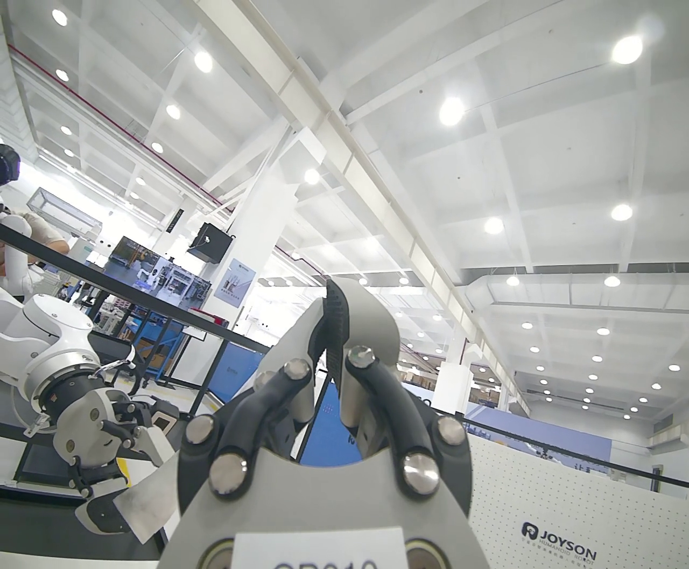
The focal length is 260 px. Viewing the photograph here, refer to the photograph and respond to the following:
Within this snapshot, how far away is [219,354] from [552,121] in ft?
11.079

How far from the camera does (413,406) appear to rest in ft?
0.251

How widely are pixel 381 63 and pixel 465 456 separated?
321.4 centimetres

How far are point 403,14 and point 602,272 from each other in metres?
4.088

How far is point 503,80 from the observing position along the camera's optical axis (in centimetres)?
214.3

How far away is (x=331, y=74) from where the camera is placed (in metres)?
2.599

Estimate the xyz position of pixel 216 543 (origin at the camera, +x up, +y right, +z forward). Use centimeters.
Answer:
(-5.2, -2.4, 5.2)

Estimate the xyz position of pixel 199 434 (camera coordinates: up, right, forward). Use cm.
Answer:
(-3.8, -3.5, 6.9)

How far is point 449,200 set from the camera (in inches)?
137.31

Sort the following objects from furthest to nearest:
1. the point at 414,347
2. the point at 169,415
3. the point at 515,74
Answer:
the point at 414,347, the point at 515,74, the point at 169,415

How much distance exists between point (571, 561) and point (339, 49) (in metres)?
4.231

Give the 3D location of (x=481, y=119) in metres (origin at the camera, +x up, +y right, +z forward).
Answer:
(1.763, 1.518, 2.500)

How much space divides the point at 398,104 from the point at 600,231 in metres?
2.877

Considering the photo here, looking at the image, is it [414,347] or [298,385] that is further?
[414,347]

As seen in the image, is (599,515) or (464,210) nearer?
(599,515)

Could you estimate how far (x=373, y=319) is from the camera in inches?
3.96

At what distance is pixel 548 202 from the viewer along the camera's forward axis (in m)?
2.925

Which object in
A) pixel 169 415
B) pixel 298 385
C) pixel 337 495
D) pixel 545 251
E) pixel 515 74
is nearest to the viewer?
pixel 337 495

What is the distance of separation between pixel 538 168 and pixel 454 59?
4.876ft

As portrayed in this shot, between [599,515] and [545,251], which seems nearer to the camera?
[599,515]

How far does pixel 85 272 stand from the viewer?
1.671ft

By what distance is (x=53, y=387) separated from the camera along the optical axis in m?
0.245

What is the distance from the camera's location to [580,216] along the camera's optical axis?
2.879 m
